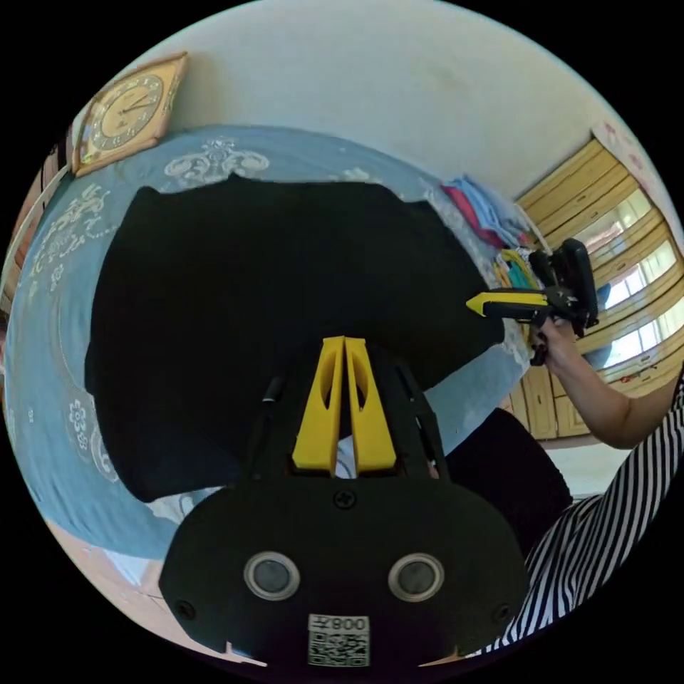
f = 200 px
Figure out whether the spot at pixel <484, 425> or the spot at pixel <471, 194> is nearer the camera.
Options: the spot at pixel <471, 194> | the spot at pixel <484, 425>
the spot at pixel <484, 425>
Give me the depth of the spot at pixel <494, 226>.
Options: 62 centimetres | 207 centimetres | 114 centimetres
62 centimetres
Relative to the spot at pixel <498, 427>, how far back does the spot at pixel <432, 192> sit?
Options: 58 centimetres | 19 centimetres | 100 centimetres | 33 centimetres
33 centimetres
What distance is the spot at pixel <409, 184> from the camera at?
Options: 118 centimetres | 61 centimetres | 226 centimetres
61 centimetres
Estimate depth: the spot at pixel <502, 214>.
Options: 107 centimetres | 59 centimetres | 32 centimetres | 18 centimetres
59 centimetres
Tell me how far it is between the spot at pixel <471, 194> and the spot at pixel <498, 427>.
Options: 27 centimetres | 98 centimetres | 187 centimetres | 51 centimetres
98 centimetres
